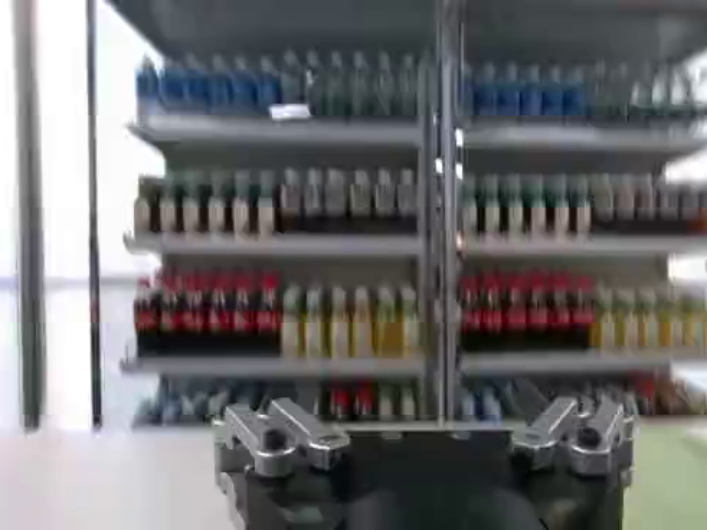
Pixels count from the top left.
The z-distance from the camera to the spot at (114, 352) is 1849 millimeters.
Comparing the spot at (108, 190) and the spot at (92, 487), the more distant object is the spot at (108, 190).
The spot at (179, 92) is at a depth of 1020 millimeters.
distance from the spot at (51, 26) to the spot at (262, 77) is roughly 1406 millimeters
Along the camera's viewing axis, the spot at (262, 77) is 1012 millimeters out.
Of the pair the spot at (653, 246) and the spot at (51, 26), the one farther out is the spot at (51, 26).
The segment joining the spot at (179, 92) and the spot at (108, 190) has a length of 940 millimeters.
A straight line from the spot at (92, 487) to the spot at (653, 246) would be 1047 millimeters long.
